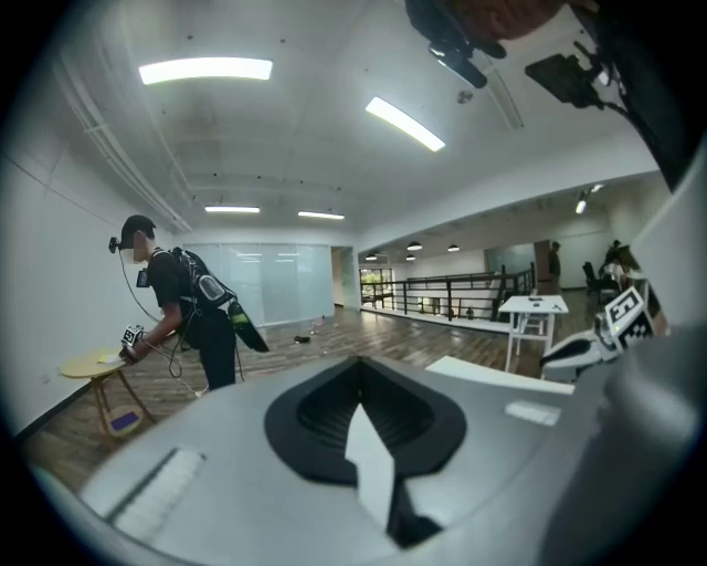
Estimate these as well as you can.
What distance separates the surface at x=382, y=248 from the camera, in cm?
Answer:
~510.1 centimeters
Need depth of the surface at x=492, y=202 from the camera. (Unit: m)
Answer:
~2.106 meters
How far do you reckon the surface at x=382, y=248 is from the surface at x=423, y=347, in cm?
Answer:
~350.6 centimeters
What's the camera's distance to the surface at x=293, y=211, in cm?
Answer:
~438.6 centimeters
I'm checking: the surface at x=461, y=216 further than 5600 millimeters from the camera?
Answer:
No
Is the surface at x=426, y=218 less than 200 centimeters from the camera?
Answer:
No
